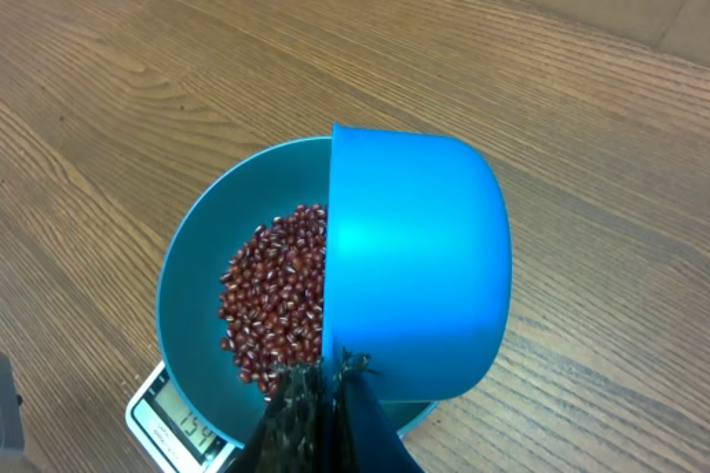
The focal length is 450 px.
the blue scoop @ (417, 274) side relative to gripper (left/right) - right
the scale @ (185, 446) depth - 283 millimetres
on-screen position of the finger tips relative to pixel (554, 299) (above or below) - below
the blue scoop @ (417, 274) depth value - 97 millimetres
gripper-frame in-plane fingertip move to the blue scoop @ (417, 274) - right: 18 millimetres, then up: 21 millimetres
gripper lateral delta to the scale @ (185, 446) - left: 97 millimetres
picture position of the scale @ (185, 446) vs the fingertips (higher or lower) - lower
